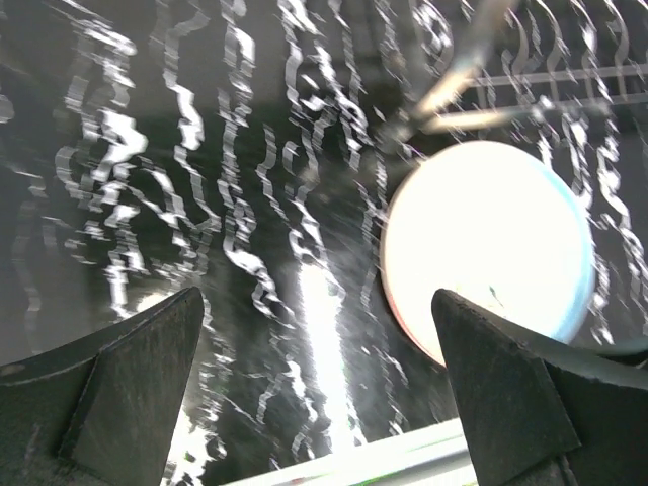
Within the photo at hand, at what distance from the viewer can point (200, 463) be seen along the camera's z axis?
31.0 centimetres

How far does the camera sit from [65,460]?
7.0cm

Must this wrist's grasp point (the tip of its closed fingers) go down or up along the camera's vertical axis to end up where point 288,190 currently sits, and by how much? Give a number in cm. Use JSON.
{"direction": "up", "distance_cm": 6.7}

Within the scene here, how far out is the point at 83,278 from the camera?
30.1 centimetres

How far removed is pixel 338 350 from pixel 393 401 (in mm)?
68

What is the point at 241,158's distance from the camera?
33.4cm

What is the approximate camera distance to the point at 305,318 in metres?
0.336

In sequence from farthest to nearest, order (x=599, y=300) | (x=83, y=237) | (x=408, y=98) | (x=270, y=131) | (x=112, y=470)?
(x=599, y=300) → (x=408, y=98) → (x=270, y=131) → (x=83, y=237) → (x=112, y=470)

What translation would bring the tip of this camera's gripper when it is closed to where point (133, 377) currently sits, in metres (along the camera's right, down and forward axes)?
(-0.044, 0.012, -0.056)

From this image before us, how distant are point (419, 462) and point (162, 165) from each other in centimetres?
33.8

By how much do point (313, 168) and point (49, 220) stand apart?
8.35 inches

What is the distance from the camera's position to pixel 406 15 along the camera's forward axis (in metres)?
0.377

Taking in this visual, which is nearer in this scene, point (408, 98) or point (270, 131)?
point (270, 131)

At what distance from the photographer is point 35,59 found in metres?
0.305

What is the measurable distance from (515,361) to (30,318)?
334mm

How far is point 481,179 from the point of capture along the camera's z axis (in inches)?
14.29

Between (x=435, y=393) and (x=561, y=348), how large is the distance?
11.49 inches

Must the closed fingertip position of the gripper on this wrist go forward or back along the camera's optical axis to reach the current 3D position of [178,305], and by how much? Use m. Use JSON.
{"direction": "back", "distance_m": 0.026}

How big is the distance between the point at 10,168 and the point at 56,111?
5.5 centimetres

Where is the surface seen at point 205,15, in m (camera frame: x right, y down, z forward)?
(-0.104, -0.199, 0.336)

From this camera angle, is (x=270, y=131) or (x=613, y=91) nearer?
(x=270, y=131)

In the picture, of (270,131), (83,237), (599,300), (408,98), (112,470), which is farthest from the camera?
(599,300)

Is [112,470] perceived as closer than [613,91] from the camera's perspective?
Yes

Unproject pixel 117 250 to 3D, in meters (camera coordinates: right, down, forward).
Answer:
(-0.163, 0.003, 0.308)

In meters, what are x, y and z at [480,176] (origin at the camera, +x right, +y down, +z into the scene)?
(0.143, -0.065, 0.363)

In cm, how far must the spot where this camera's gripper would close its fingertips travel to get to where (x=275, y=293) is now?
18.8

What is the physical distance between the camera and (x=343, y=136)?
1.164ft
